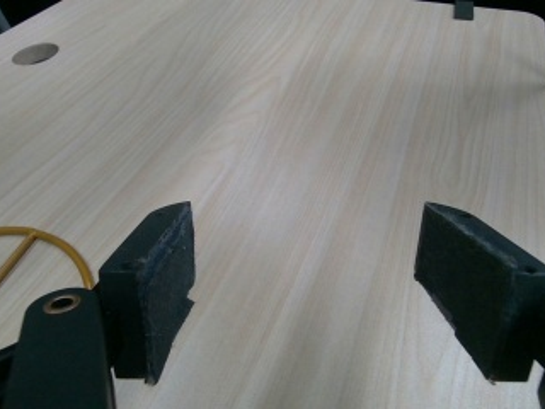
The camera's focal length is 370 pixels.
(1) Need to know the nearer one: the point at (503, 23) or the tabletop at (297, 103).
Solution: the tabletop at (297, 103)
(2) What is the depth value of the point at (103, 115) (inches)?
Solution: 13.0 in
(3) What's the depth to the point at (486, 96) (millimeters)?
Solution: 320 mm
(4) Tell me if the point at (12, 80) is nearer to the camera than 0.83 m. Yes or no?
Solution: yes
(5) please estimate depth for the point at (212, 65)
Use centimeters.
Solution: 37.5 cm
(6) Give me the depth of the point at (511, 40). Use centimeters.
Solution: 37.9 cm
